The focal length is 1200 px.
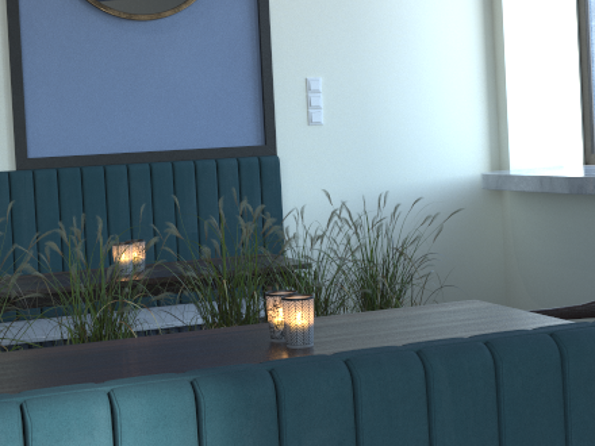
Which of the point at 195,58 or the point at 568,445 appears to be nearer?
the point at 568,445

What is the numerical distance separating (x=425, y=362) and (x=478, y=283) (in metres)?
4.93

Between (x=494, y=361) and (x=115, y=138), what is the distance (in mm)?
4281

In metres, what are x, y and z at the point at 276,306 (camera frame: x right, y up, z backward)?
(-0.05, -0.20, -2.92)

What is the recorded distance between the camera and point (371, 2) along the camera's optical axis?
6.24m

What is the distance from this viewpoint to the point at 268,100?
6037mm

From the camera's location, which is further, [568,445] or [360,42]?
[360,42]

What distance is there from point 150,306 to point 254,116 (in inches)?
42.6

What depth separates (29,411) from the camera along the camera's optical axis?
149 centimetres

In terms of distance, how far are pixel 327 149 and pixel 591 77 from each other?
155 centimetres

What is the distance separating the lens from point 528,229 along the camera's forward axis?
634 centimetres

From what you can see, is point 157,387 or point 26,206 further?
point 26,206

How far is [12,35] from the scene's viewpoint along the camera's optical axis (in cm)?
557

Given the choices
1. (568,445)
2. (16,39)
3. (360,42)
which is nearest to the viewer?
(568,445)

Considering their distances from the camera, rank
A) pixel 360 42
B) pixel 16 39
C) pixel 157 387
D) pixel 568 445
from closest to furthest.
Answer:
pixel 157 387
pixel 568 445
pixel 16 39
pixel 360 42

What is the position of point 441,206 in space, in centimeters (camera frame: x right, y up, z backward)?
(77, 9, -644)

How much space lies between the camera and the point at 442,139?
6.43m

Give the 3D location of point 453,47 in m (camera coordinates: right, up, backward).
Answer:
(0.84, 0.95, -6.42)

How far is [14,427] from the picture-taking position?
1.47m

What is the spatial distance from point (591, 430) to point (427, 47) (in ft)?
15.7

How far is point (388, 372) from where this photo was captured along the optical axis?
1.65m

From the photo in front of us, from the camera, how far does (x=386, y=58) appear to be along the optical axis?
6282mm

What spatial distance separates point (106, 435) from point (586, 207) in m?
4.63
